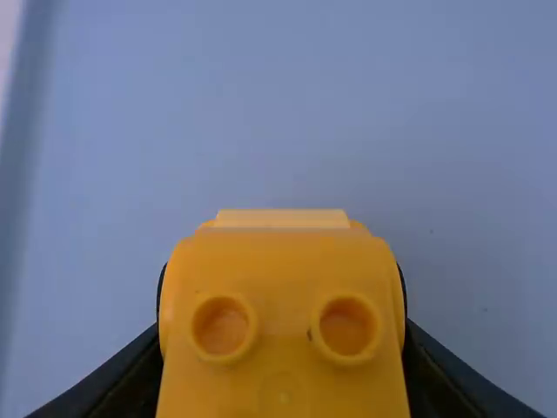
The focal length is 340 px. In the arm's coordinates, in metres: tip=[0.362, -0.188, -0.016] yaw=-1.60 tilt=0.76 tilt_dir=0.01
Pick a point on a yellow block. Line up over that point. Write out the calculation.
Yellow block: at (283, 279)
Where the gripper would land: (282, 338)
Gap right in the image ≈ 0.002 m
Gap up in the image ≈ 0.012 m
Image right, in the arm's axes = (cos(yaw), sin(yaw)) = (cos(-1.60), sin(-1.60)) = (-0.029, -1.000)
Image up, in the arm's axes = (-sin(yaw), cos(yaw)) = (1.000, -0.029)
Move = gap right × image right + gap up × image up = 0.002 × (-0.029, -1.000) + 0.012 × (1.000, -0.029) = (0.012, -0.002) m
New position = tip + move = (0.362, -0.188) + (0.012, -0.002) = (0.374, -0.190) m
Distance to move = √(0.012² + (-0.002)²) = 0.012 m
Lined up before moving (within 0.02 m)? 0.012 < 0.02, so yes
